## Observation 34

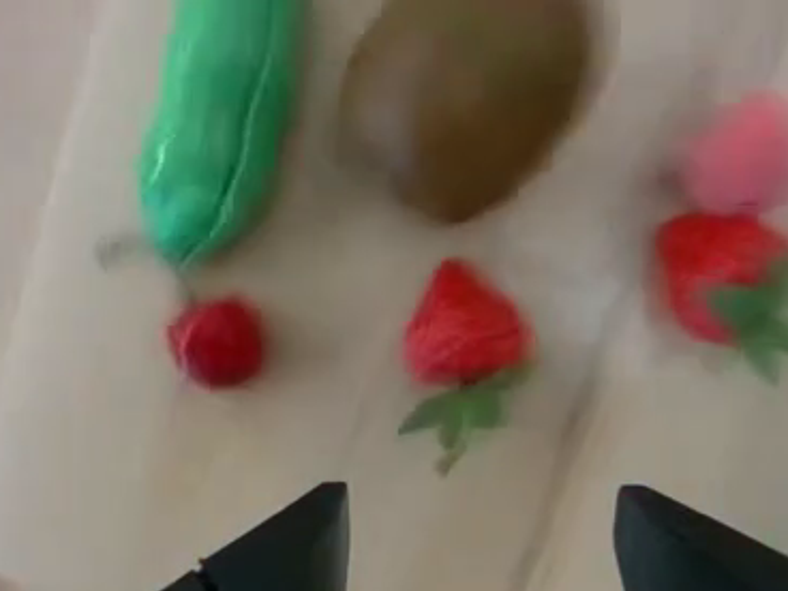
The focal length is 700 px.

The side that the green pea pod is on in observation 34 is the left.
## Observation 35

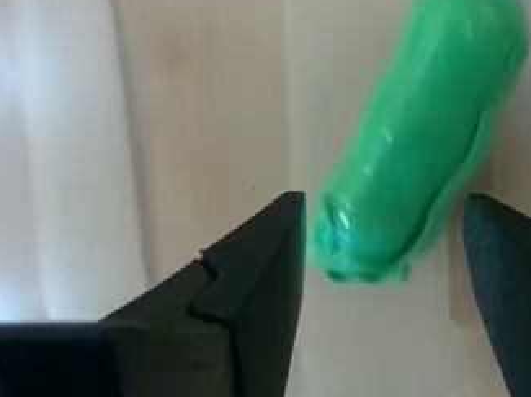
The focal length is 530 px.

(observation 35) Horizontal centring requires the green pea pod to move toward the left.
